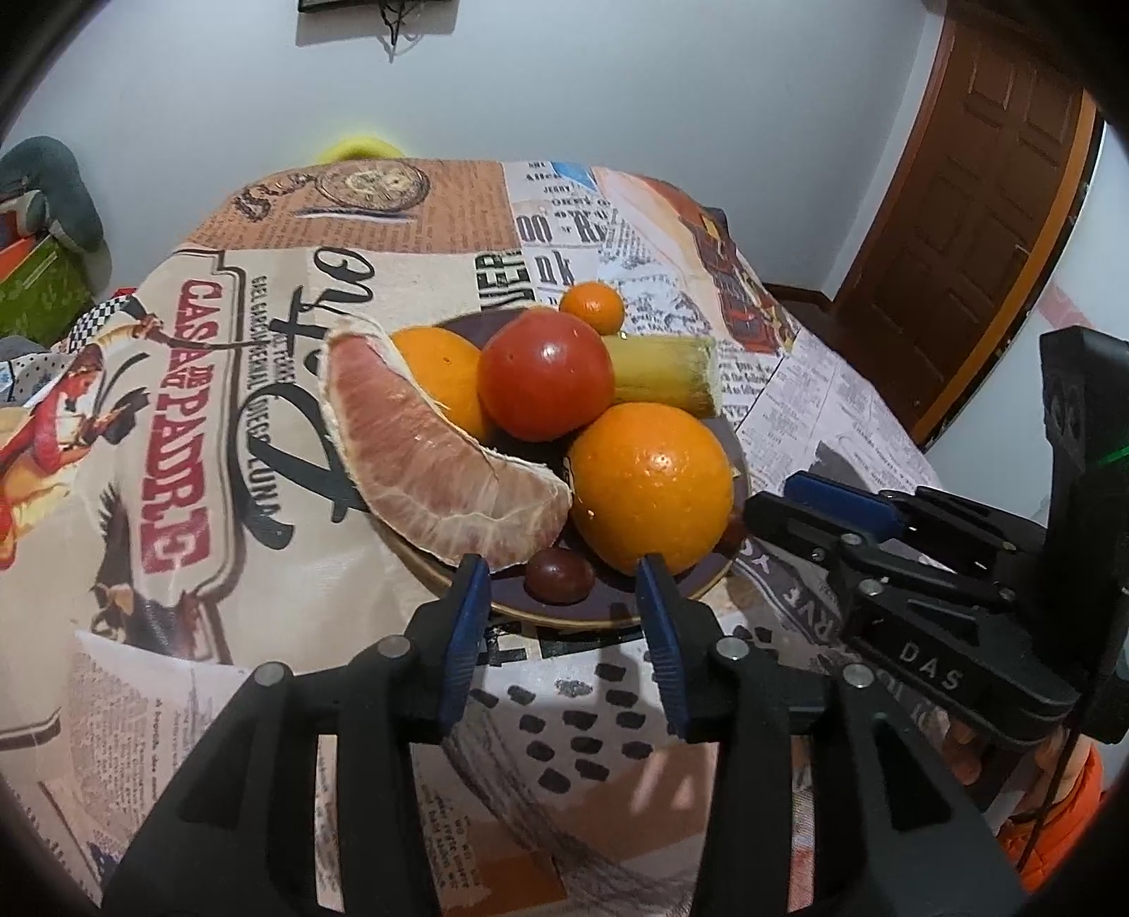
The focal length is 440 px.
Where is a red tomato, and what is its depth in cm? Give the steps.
Pixel: (547, 380)
Edge pixels: (488, 412), (601, 339)
Size in the image = sqrt((601 - 488)^2 + (412 - 339)^2) = 135 px
Real size ≈ 4.7 cm
Distance from the camera = focal length * real size / size in the image = 440 * 4.7 / 135 = 15.3 cm
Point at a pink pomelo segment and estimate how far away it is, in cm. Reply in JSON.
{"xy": [456, 498], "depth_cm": 13.7}
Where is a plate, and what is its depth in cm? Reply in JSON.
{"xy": [609, 606], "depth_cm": 15.2}
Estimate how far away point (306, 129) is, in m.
0.737
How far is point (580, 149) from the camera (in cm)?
106.6
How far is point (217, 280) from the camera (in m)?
0.244
